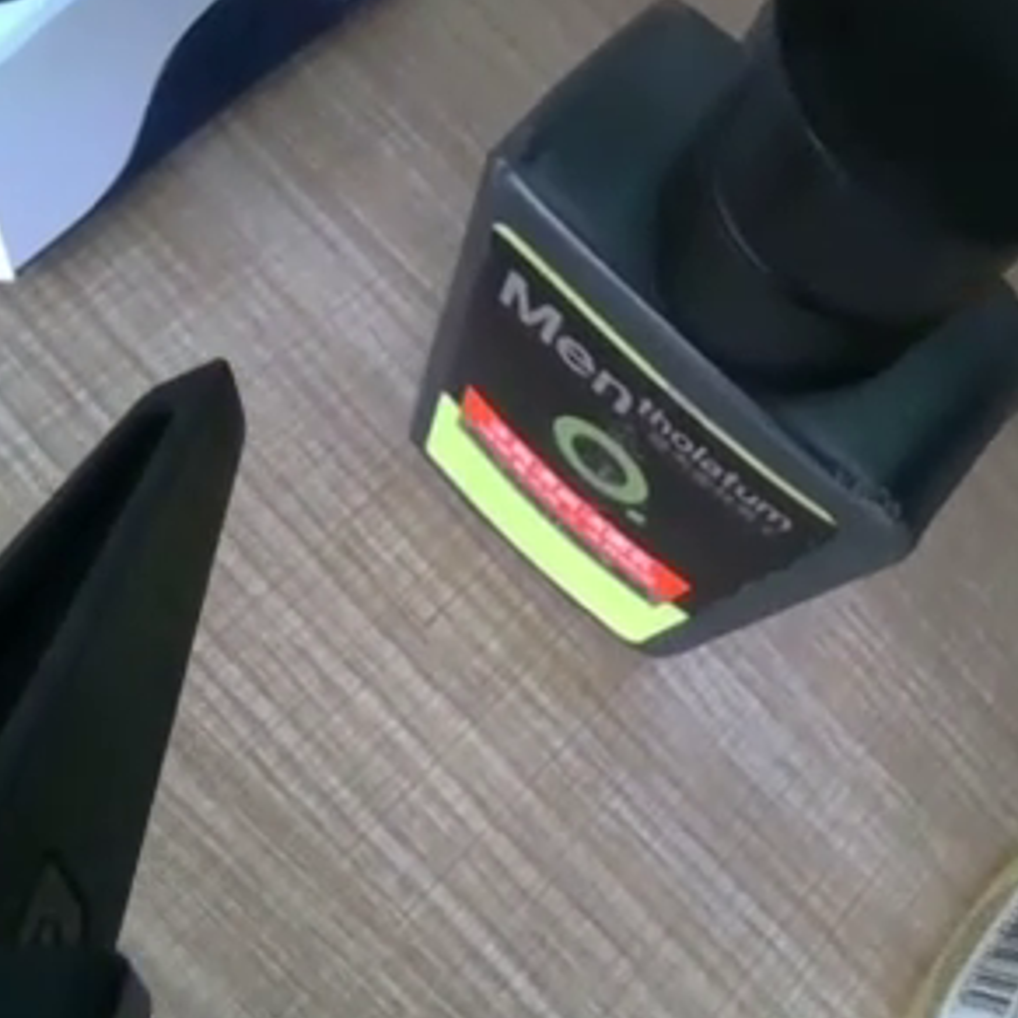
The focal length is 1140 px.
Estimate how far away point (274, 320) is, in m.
0.21
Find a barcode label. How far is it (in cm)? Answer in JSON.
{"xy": [998, 974], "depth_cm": 18.7}
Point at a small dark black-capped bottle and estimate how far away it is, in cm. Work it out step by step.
Location: (732, 365)
Opposite edges: (545, 99), (1002, 422)
Apparent span = sqrt((1002 - 545)**2 + (422 - 99)**2) = 560 px
Physical span ~ 6.1 cm
Distance from the camera = focal length * physical span / apparent span = 1140 * 6.1 / 560 = 12.4 cm
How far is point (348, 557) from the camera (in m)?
0.20
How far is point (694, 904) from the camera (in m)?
0.20
